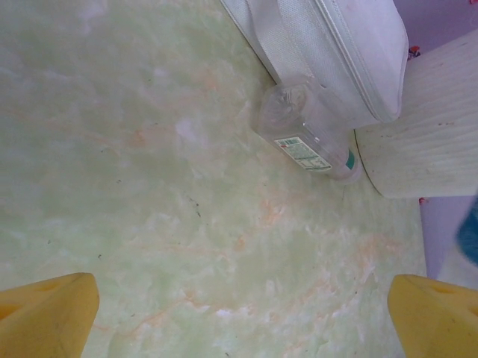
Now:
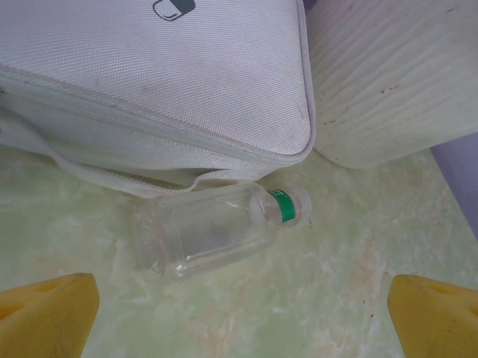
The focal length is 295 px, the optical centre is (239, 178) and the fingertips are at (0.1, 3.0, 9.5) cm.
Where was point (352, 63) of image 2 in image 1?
[428, 97]
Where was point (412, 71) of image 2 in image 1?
[469, 115]
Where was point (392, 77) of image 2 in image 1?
[452, 115]
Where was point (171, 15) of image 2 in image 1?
out of view
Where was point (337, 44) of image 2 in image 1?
[424, 83]
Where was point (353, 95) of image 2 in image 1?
[416, 120]
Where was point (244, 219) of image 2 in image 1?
[332, 134]
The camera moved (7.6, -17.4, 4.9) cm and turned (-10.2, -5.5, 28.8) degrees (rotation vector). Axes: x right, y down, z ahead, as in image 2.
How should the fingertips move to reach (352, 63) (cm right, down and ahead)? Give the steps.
Match in image 1: (428, 97)
Lens distortion: small
Without the rotation = (428, 97) rotated by (10.2, 5.5, -28.8) degrees = (402, -75)
Parallax in y = -75 - 63 = -138 px
Pixels from centre = -75 - 178 = -253 px
Depth = (focal length * move down - pixels from centre * move ahead) / parallax = (295 * (-17.4) - (-253) * 4.9) / (-138) = (-5133 - (-1239.7)) / (-138) = -3893.3 / (-138) = 28.2 cm
Right of the camera: about 11.0 cm
Down from the camera: about -11.1 cm
Offset = (right, down, depth) - fingertips = (11.0, -11.1, 28.2) - (0.1, 3.0, 9.5) = (10.9, -14.1, 18.7) cm
Between the fingers? no
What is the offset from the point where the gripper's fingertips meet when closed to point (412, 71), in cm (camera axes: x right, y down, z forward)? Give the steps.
Match in image 1: (469, 115)
Lens distortion: small
Without the rotation = (469, 115) rotated by (10.2, 5.5, -28.8) degrees = (457, -82)
Parallax in y = -82 - 71 = -153 px
Pixels from centre = -82 - 178 = -260 px
Depth = (focal length * move down - pixels from centre * move ahead) / parallax = (295 * (-17.4) - (-260) * 4.9) / (-153) = (-5133 - (-1274)) / (-153) = -3859 / (-153) = 25.2 cm
Right of the camera: about 15.1 cm
Down from the camera: about -9.3 cm
Offset = (right, down, depth) - fingertips = (15.1, -9.3, 25.2) - (0.1, 3.0, 9.5) = (15.0, -12.3, 15.7) cm
Between the fingers? no
